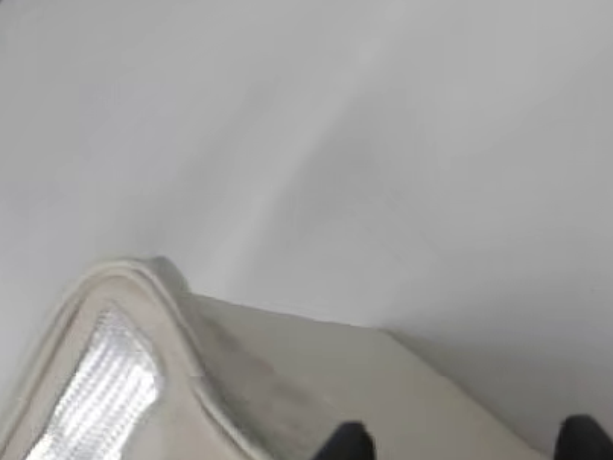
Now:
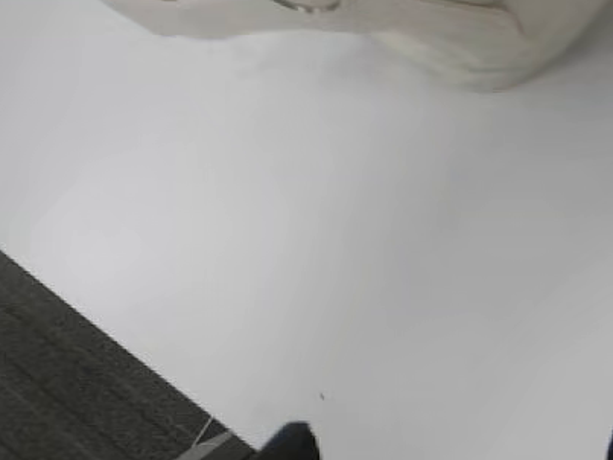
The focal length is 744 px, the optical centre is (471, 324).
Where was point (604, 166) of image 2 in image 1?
out of view
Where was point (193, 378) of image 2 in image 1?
out of view
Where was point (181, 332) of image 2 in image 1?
out of view
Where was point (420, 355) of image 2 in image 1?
out of view
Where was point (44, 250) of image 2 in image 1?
out of view
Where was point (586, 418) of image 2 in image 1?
out of view
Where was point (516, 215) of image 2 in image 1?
out of view
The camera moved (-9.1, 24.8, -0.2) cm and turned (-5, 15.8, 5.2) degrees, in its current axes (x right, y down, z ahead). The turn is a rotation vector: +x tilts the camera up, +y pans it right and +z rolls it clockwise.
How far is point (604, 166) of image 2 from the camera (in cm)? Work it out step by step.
In image 1: out of view, so can't triangulate
Depth by eye ≈ 27.0 cm
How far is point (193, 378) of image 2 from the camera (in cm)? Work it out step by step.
In image 1: out of view, so can't triangulate
Depth by eye ≈ 31.9 cm
